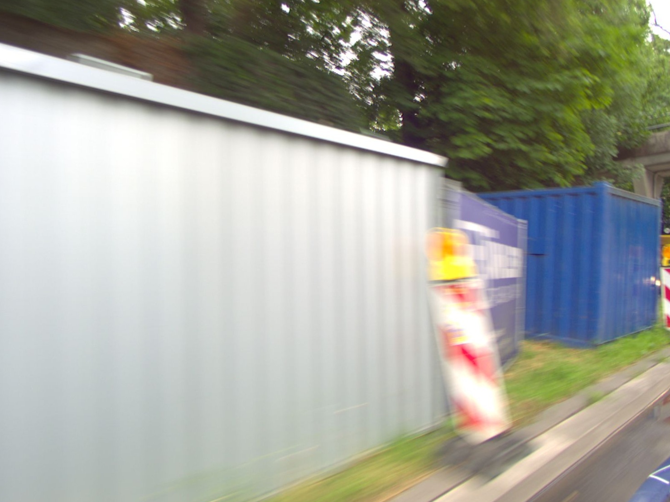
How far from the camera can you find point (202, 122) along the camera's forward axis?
2.18m

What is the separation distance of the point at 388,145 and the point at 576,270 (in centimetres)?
514

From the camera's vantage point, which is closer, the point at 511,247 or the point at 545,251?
the point at 511,247

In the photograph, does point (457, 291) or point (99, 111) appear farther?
point (457, 291)

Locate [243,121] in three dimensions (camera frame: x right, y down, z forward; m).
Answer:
(-0.49, -0.67, 2.38)

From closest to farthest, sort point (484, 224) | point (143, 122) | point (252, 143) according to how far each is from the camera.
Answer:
point (143, 122), point (252, 143), point (484, 224)

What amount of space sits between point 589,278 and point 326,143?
5603mm

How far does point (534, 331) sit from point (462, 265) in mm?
4347

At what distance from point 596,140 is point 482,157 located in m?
5.09

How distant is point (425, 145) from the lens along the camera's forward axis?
3256 mm

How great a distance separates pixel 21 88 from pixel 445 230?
8.78 feet

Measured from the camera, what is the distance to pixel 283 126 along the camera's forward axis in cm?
249

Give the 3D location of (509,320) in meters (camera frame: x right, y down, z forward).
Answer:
(2.03, 0.78, 5.42)

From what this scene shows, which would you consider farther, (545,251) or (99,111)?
(545,251)

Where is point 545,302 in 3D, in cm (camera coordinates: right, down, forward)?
(326, 77, 726)

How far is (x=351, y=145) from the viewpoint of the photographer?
9.73 ft

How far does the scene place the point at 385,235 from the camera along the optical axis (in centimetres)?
310

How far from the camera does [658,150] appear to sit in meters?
15.9

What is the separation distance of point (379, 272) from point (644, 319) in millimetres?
7095

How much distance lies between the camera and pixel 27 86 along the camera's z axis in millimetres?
1670

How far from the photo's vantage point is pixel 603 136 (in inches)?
579

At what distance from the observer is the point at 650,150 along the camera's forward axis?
16.0 m

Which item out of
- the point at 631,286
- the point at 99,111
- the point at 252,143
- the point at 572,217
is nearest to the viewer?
the point at 99,111
